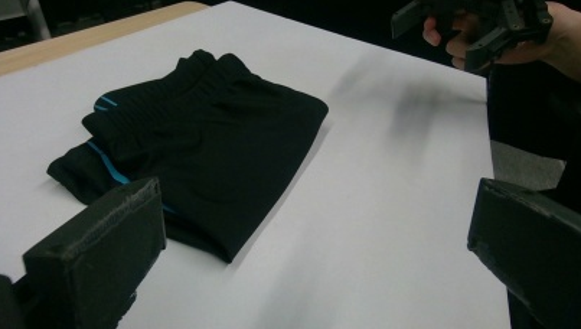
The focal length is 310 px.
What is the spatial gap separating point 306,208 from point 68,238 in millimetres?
210

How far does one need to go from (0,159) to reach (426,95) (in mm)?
474

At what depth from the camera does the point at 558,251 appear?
6.1 cm

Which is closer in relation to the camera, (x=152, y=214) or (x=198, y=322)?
(x=152, y=214)

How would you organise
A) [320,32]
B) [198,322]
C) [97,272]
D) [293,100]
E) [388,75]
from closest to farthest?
[97,272], [198,322], [293,100], [388,75], [320,32]

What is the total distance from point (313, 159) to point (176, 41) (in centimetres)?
29.0

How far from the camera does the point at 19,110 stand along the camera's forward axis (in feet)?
0.94

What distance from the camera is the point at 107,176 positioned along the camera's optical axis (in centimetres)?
22.9

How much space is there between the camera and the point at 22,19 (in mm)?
1635

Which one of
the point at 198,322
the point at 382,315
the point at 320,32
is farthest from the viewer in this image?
the point at 320,32

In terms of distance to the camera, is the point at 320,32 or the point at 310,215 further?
the point at 320,32

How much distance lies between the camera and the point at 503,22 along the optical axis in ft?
0.96

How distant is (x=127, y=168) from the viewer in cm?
23.2

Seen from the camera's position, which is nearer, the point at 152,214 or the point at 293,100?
the point at 152,214

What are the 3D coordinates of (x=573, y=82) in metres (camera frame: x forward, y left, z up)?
(0.404, -0.363, 0.105)

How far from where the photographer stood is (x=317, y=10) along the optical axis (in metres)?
0.77

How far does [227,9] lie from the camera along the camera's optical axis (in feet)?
1.88

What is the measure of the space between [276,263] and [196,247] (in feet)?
0.18

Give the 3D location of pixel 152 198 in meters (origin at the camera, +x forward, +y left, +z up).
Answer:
(0.079, 0.035, -0.009)

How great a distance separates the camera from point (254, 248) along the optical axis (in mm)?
222

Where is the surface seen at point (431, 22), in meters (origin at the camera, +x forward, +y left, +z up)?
(0.356, -0.160, 0.161)

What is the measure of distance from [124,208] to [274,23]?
55.7 centimetres
